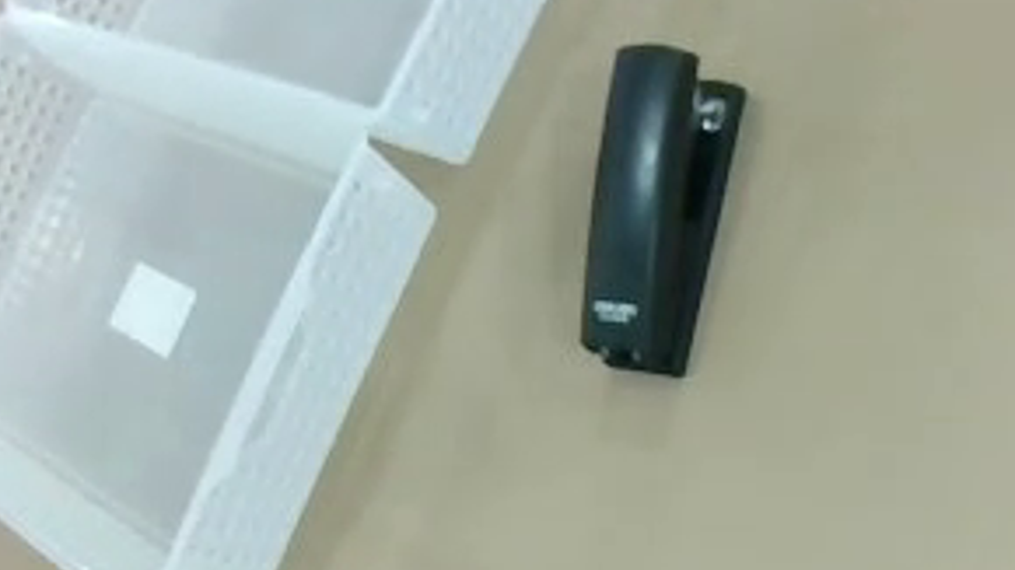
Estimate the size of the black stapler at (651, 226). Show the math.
True size ≈ 11.6 cm
Opposite edges: (623, 369), (686, 53)
Apparent size = √((686 - 623)² + (369 - 53)²) = 322 px
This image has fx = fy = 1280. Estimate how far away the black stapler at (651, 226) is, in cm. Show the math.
Depth = focal length · true size / apparent size = 1280 · 11.6 / 322 = 46.1 cm
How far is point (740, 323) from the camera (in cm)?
47.1
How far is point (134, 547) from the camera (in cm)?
54.5
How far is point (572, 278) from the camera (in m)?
0.508
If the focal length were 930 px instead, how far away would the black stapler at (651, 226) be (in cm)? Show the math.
Depth = focal length · true size / apparent size = 930 · 11.6 / 322 = 33.5 cm
